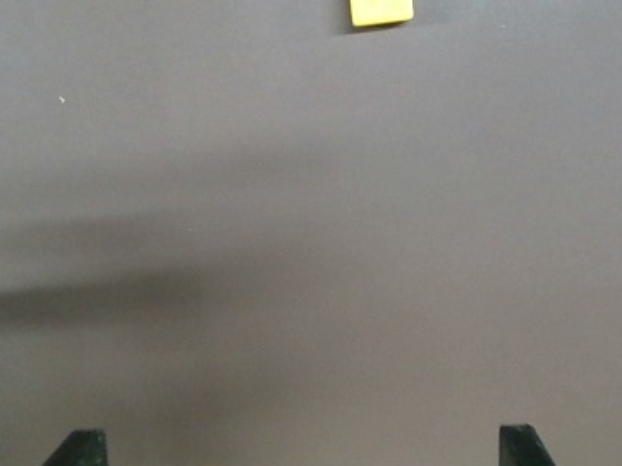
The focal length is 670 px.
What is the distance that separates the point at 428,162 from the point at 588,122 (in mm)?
148

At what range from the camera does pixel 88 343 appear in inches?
26.36

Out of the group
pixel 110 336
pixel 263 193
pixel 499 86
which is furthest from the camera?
pixel 110 336

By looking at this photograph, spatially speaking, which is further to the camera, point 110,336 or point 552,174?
point 110,336

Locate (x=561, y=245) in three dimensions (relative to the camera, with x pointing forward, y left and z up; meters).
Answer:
(0.611, -0.234, -0.011)

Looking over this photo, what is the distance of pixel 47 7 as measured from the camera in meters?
0.588

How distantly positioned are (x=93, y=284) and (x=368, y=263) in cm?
26.4

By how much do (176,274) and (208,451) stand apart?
18.9 centimetres

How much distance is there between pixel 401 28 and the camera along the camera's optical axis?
57.1cm

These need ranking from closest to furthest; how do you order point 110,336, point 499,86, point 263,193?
point 499,86 → point 263,193 → point 110,336

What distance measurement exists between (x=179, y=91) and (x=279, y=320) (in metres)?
0.234

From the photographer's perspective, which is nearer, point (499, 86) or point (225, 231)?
point (499, 86)

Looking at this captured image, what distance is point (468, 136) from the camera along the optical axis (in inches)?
23.27

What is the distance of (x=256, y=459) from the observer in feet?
2.267

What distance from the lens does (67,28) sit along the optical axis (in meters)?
0.591

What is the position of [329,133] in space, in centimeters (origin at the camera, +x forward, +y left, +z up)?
(60.0, -1.7, 9.1)

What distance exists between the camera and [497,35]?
56.6 cm

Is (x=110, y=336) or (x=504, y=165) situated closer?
(x=504, y=165)

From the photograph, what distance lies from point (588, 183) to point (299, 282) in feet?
0.930

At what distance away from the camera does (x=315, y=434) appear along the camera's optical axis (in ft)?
2.228

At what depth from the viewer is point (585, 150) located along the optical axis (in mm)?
587

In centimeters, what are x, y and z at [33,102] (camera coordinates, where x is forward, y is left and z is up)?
(61.1, 25.2, 11.9)

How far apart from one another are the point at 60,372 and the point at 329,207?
316 mm
